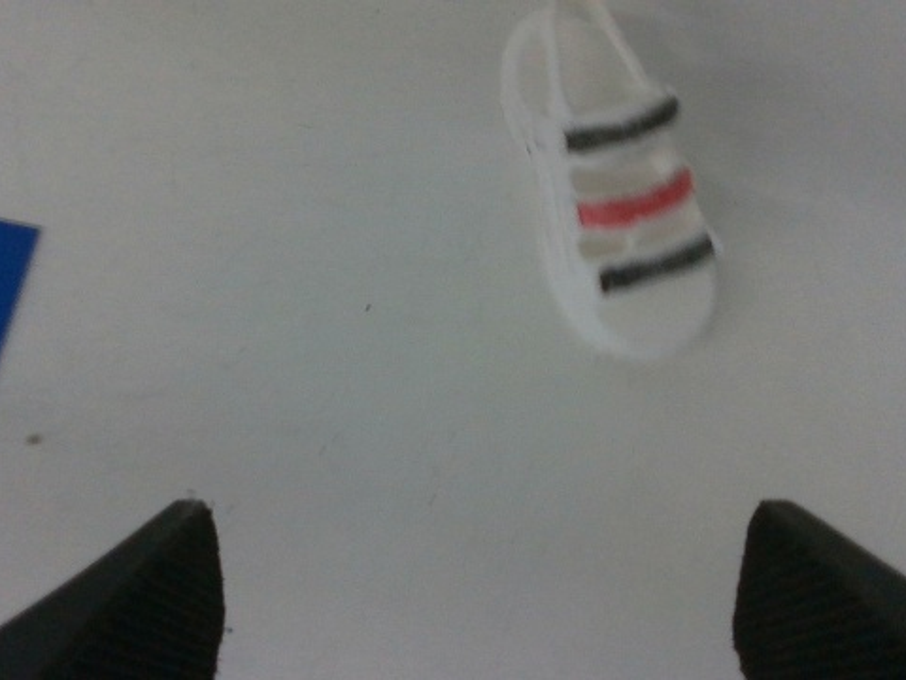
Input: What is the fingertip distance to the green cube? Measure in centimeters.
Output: Not in this picture.
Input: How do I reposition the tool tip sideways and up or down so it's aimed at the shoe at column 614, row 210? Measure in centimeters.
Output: 5 cm to the right / 1 cm up.
